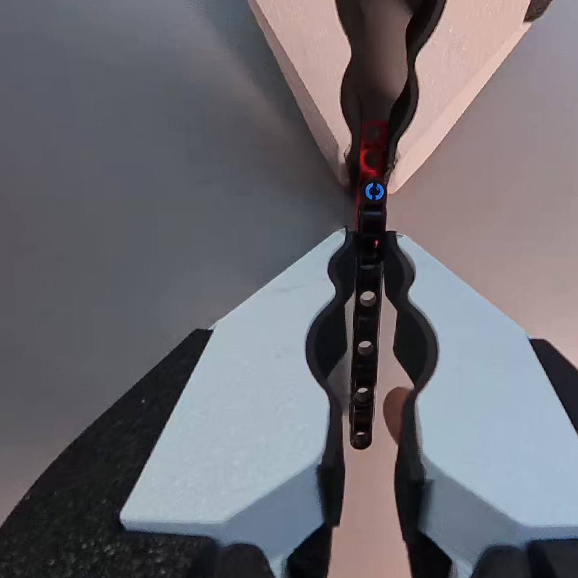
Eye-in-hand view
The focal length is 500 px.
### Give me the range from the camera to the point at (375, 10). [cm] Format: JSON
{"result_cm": 15.4}

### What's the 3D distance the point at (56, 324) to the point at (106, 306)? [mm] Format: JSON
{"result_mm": 16}

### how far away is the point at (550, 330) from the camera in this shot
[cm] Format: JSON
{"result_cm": 16.8}

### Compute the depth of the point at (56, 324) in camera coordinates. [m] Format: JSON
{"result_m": 0.178}

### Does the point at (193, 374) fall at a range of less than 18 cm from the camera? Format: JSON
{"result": true}

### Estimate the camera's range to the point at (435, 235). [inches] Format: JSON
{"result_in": 6.5}

